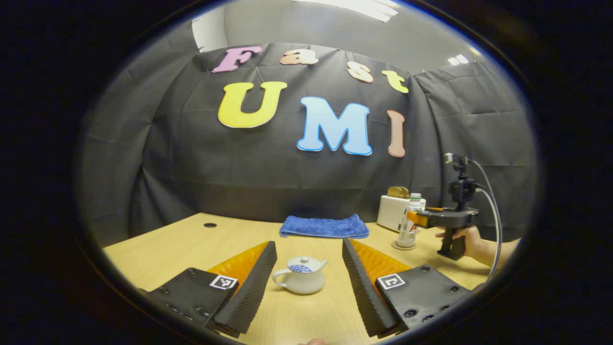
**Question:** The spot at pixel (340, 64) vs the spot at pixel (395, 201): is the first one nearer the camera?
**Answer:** Nope.

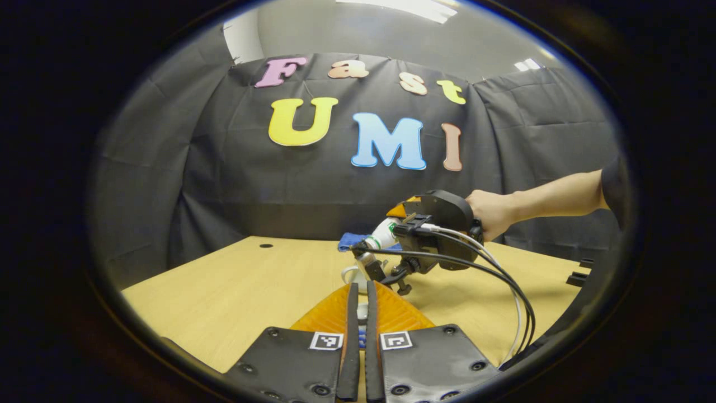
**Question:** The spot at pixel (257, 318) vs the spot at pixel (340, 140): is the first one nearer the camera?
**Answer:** Yep.

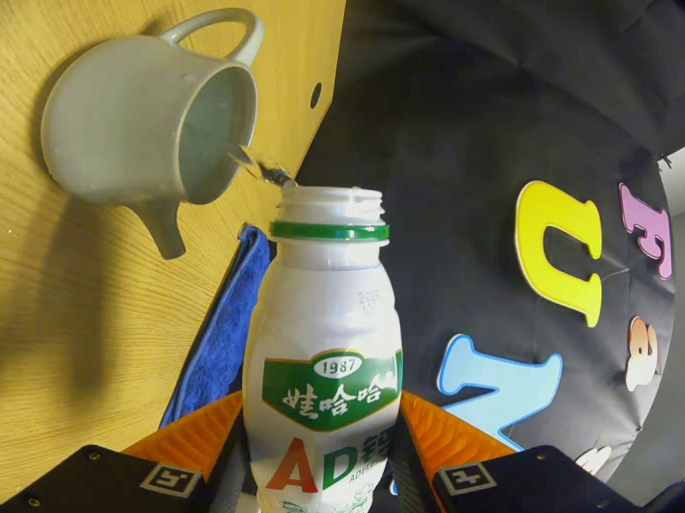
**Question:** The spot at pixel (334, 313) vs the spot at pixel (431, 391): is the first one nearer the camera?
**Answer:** Yep.

